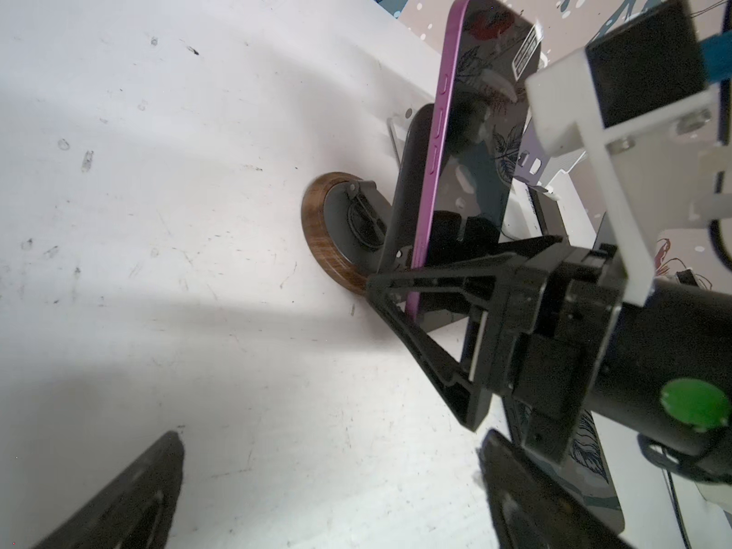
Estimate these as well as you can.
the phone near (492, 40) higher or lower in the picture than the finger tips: higher
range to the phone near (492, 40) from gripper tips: 0.187 meters
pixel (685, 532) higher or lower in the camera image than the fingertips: lower
